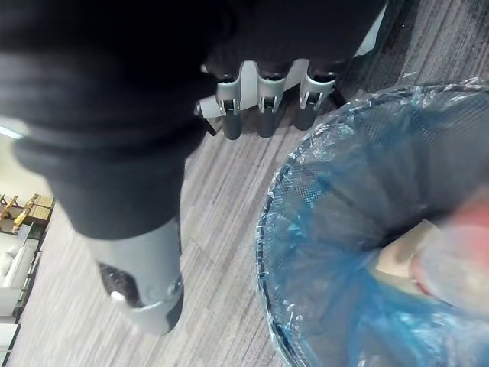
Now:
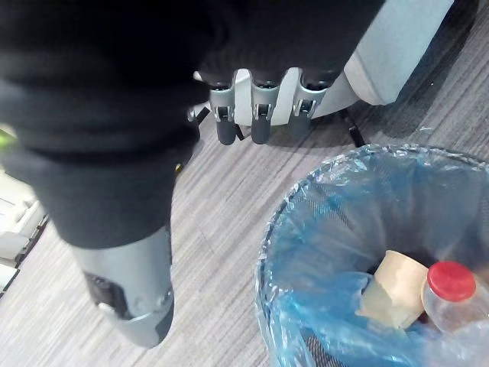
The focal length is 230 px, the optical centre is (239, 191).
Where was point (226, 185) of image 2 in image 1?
[209, 186]
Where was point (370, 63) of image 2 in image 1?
hidden
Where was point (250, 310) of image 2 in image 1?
[266, 318]
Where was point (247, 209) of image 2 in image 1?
[237, 207]
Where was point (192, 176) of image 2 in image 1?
hidden
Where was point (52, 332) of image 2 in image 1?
out of view
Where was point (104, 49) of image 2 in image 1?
on the gripper
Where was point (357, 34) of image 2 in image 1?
on the gripper
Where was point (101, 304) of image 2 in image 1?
on the gripper
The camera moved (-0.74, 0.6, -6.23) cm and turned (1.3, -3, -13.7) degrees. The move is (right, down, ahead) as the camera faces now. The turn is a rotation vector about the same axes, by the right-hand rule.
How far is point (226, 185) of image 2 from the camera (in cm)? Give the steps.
In image 1: (209, 186)
Lens distortion: small
Corrected for the turn = (209, 186) rotated by (-1.3, 3, 13.7) degrees = (222, 186)
Disparity in x = 222 - 226 = -4 px, too small to triangulate
Estimated depth ≈ 84.5 cm
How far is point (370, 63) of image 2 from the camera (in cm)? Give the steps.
In image 1: hidden, so can't triangulate
Estimated depth ≈ 39.1 cm
